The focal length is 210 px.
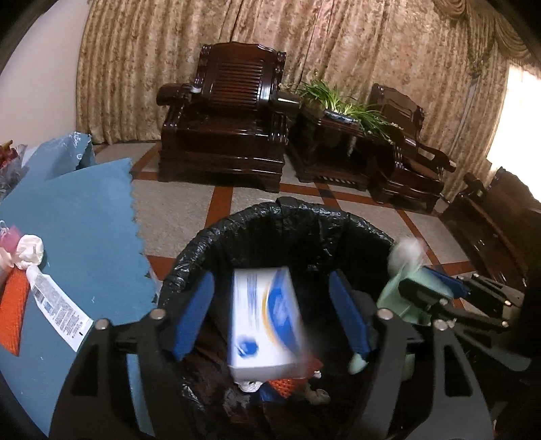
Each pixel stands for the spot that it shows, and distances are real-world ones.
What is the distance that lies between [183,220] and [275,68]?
53.71 inches

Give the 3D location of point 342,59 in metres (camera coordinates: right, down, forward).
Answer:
(0.651, -1.497, 1.404)

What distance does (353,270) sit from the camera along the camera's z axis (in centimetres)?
32.2

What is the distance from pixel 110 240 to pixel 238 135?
1.026 metres

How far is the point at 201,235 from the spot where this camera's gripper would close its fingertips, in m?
0.125

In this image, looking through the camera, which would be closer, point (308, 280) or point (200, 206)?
point (308, 280)

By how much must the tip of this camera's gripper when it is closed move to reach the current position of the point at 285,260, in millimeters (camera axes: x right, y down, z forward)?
(21, 26, 191)

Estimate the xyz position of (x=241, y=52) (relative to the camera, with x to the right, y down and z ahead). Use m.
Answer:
(-0.248, -1.387, 1.278)

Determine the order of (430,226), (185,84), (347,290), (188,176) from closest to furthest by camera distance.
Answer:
(347,290), (185,84), (188,176), (430,226)

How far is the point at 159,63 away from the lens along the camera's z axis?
4.282 ft

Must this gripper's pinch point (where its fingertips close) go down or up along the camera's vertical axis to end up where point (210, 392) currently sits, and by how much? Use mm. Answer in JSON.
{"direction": "down", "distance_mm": 121}

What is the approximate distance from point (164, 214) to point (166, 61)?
154.6 cm

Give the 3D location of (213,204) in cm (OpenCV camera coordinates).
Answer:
(-32.7, -9.6, 113.0)

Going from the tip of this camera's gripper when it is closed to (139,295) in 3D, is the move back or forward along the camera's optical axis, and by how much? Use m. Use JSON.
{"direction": "forward", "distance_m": 0.052}

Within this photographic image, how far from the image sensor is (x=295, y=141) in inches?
68.27

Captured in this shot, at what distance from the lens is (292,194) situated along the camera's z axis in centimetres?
137.3

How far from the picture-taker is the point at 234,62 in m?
1.311

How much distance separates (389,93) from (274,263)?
2.196 meters

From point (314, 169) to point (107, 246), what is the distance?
57.70 inches

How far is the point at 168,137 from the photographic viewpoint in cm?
105.3

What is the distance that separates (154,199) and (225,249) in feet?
3.492

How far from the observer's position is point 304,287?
35.3 centimetres

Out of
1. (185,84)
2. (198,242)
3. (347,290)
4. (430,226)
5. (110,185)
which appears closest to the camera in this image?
(347,290)

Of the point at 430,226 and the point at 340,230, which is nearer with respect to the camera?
the point at 340,230

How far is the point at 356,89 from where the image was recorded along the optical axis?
5.242ft

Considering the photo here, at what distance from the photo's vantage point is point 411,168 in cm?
138.0
